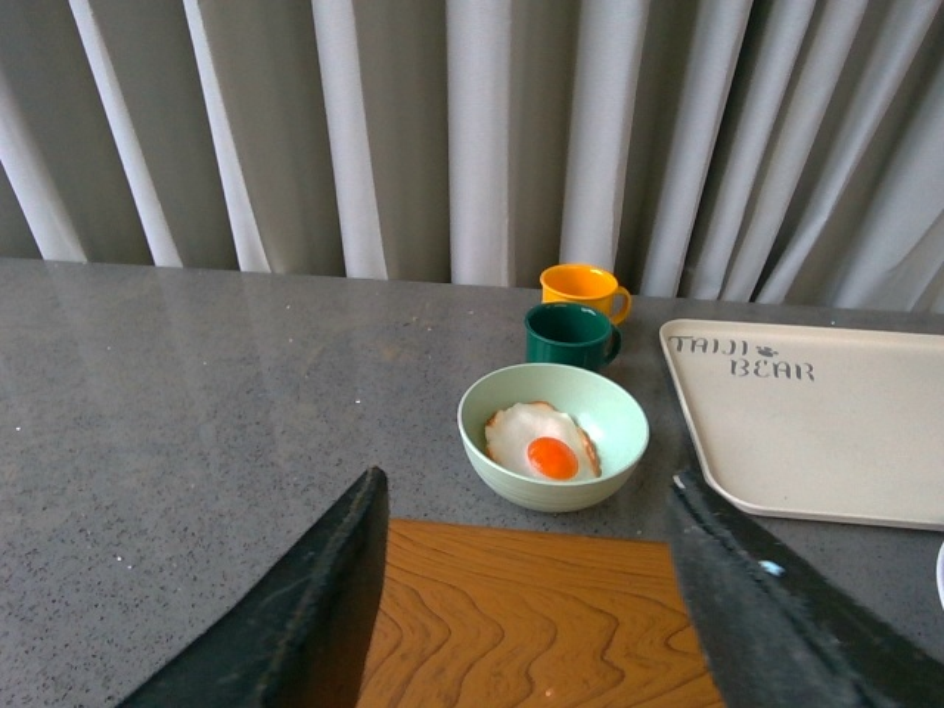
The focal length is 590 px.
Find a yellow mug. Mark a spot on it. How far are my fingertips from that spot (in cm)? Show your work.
Where the fingertips would meet: pixel (522, 486), depth: about 10.2 cm
Yellow mug: pixel (581, 283), depth: about 61.3 cm
Ahead = object depth - fingertip depth = 61.3 - 10.2 = 51.1 cm
Right of the fingertips: about 10.7 cm
Down from the fingertips: about -10.3 cm
Straight-line distance = sqrt(ahead^2 + right^2 + down^2) = sqrt(51.1^2 + 10.7^2 + (-10.3)^2) = 53.2 cm
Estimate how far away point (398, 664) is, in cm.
30.2
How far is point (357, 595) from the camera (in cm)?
8.1
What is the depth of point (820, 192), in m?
0.617
